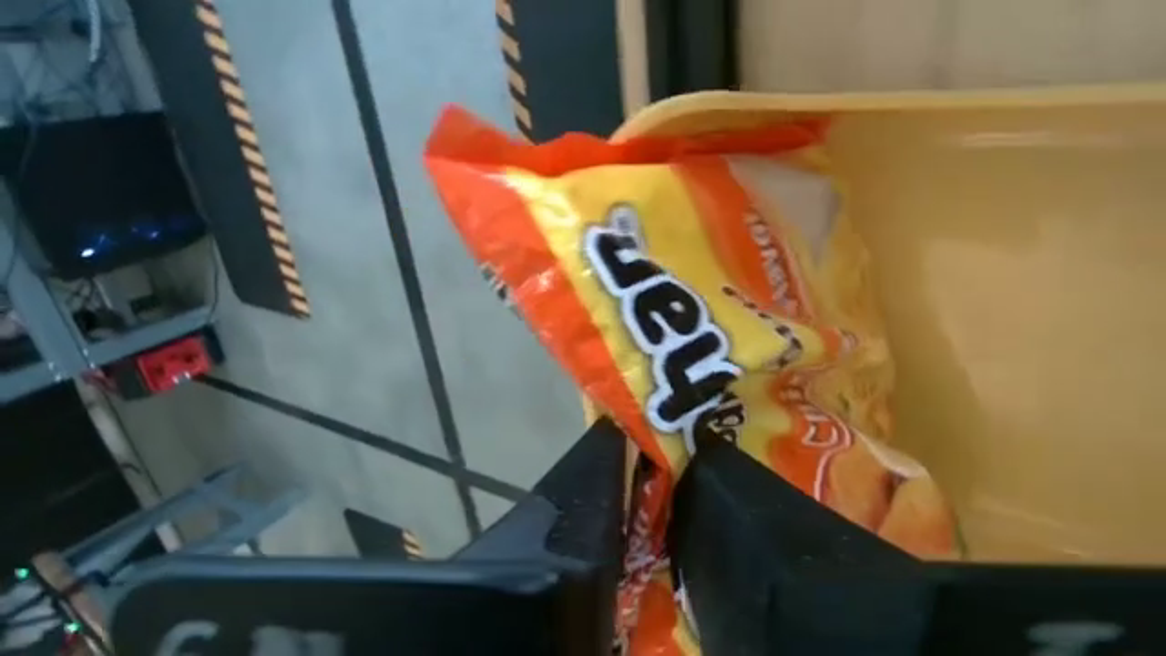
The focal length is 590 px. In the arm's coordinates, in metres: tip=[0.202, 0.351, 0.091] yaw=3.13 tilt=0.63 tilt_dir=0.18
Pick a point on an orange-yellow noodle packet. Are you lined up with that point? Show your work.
Orange-yellow noodle packet: at (693, 312)
Going straight down, the gripper lands at: (803, 285)
Gap right in the image ~ 0.009 m, ignoring height (the point only appears left of the landing spot because of the viewpoint)
Gap up in the image ~ 0.028 m, ignoring height (the point only appears below the landing spot because of the viewpoint)
Image right, in the arm's axes = (cos(yaw), sin(yaw)) = (cos(3.13), sin(3.13)) = (-1.000, 0.012)
Image up, in the arm's axes = (-sin(yaw), cos(yaw)) = (-0.012, -1.000)
Move = gap right * image right + gap up * image up = 0.009 * (-1.000, 0.012) + 0.028 * (-0.012, -1.000) = (-0.009, -0.028) m
New position = tip + move = (0.202, 0.351) + (-0.009, -0.028) = (0.193, 0.323) m
Length of the move = sqrt((-0.009)**2 + (-0.028)**2) = 0.029 m
Lined up (within 0.02 m)? 0.029 >= 0.02, so no
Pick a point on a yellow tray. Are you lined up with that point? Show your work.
Yellow tray: at (1021, 328)
Going straight down, the gripper lands at: (803, 285)
Gap right in the image ~ 0.055 m
Gap up in the image ~ 0.000 m
Image right, in the arm's axes = (cos(yaw), sin(yaw)) = (cos(3.13), sin(3.13)) = (-1.000, 0.012)
Image up, in the arm's axes = (-sin(yaw), cos(yaw)) = (-0.012, -1.000)
Move = gap right * image right + gap up * image up = 0.055 * (-1.000, 0.012) + 0.000 * (-0.012, -1.000) = (-0.055, 0.001) m
New position = tip + move = (0.202, 0.351) + (-0.055, 0.001) = (0.147, 0.352) m
Length of the move = sqrt((-0.055)**2 + 0.001**2) = 0.055 m
Lined up (within 0.02 m)? 0.055 >= 0.02, so no
